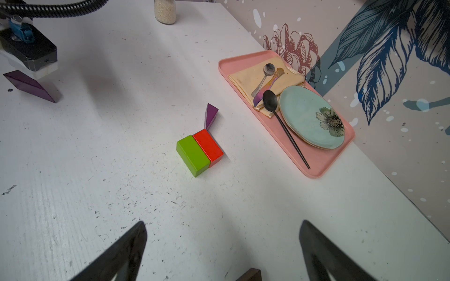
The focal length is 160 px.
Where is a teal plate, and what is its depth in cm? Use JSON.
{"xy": [311, 118], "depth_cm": 43.9}
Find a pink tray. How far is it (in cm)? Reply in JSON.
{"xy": [321, 158], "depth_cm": 38.2}
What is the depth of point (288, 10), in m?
0.512
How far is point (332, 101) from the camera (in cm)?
49.8
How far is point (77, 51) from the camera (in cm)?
34.3
